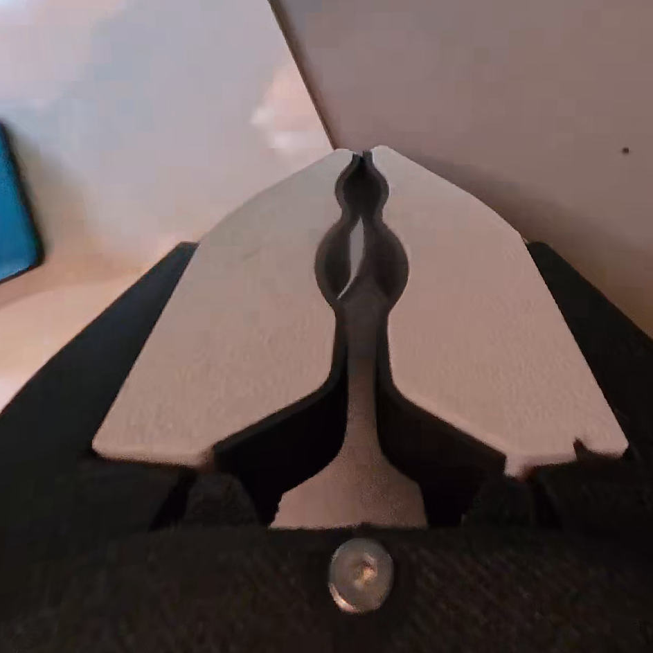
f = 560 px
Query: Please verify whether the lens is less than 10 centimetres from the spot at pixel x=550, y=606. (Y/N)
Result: Y
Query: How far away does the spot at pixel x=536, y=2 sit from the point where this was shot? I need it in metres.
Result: I'd estimate 0.118 metres.
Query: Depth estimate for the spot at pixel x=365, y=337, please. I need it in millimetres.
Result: 152 millimetres from the camera.
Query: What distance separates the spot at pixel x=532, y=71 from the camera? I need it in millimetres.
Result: 123 millimetres from the camera.
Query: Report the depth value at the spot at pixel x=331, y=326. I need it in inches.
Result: Maybe 3.2 inches.
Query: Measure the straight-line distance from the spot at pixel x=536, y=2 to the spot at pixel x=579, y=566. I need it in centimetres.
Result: roughly 12.1 centimetres
